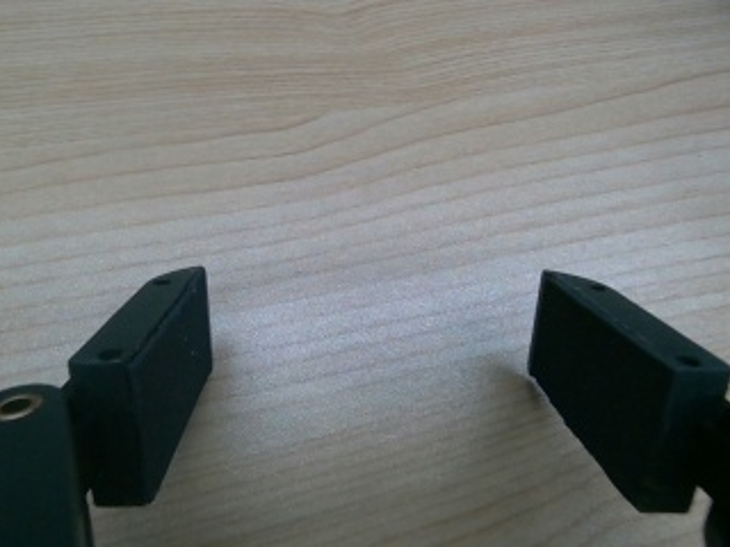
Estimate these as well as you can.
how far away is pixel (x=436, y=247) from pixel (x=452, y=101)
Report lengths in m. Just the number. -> 0.054
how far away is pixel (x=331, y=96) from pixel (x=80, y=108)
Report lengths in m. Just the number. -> 0.074
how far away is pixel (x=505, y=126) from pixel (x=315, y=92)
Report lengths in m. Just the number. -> 0.058
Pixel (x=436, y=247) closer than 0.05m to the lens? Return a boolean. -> false
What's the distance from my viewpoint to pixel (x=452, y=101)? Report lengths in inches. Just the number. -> 6.0
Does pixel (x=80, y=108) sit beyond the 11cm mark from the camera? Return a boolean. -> true
